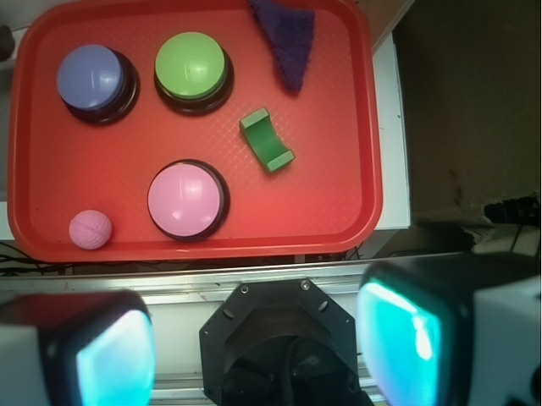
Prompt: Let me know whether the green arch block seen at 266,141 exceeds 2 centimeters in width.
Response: Yes.

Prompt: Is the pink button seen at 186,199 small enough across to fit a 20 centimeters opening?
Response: Yes.

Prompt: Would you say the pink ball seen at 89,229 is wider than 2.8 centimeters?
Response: Yes.

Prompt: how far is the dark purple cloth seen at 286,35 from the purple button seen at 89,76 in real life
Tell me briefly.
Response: My estimate is 21.7 centimeters.

